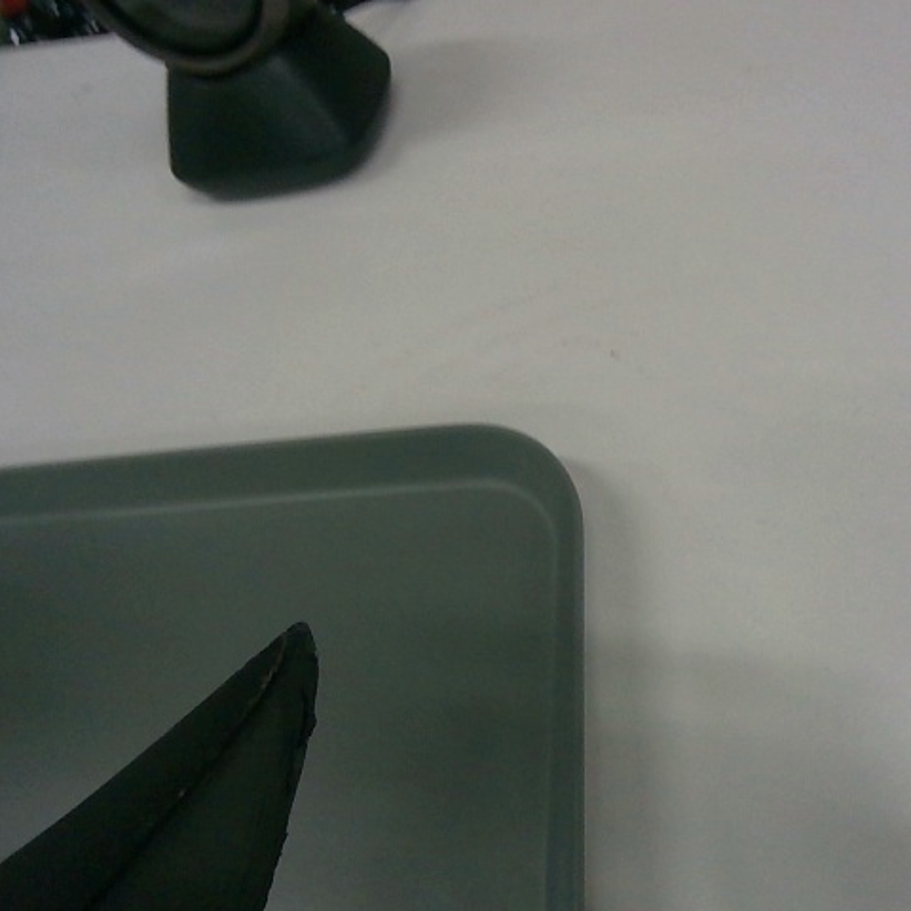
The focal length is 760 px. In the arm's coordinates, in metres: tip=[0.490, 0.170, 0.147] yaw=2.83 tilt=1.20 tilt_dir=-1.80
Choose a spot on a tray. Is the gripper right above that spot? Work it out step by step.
Tray: pixel (143, 574)
Spot straight below the gripper: (675, 807)
Gap right in the image ≈ -0.151 m
Gap up in the image ≈ 0.069 m
Image right, in the arm's axes = (cos(yaw), sin(yaw)) = (cos(2.83), sin(2.83)) = (-0.952, 0.307)
Image up, in the arm's axes = (-sin(yaw), cos(yaw)) = (-0.307, -0.952)
Move = gap right × image right + gap up × image up = -0.151 × (-0.952, 0.307) + 0.069 × (-0.307, -0.952) = (0.123, -0.112) m
Goal = tip + move = (0.490, 0.170) + (0.123, -0.112) = (0.613, 0.058) m
Distance to move = √(0.123² + (-0.112)²) = 0.166 m
Lined up (within 0.02 m)? 0.166 ≥ 0.02, so no
